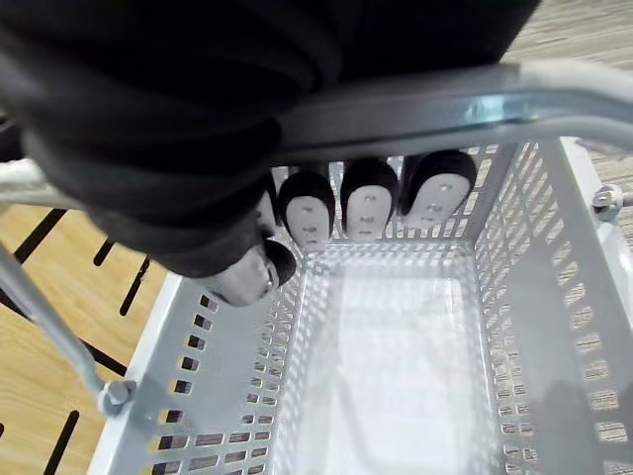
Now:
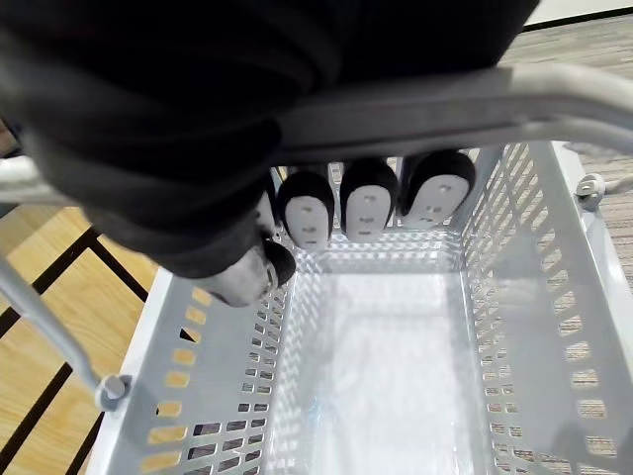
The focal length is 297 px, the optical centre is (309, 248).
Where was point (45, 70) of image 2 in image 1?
on the gripper
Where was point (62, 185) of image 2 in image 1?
on the gripper
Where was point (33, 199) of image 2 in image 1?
on the gripper
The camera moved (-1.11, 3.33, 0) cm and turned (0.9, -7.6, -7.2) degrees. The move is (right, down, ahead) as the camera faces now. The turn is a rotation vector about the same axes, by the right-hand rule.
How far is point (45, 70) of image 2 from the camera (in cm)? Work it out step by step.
Match in image 1: it moves with the camera, so can't triangulate
Estimated depth ≈ 3.9 cm
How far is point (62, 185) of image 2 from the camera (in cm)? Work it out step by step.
Match in image 1: it moves with the camera, so can't triangulate
Estimated depth ≈ 5.3 cm
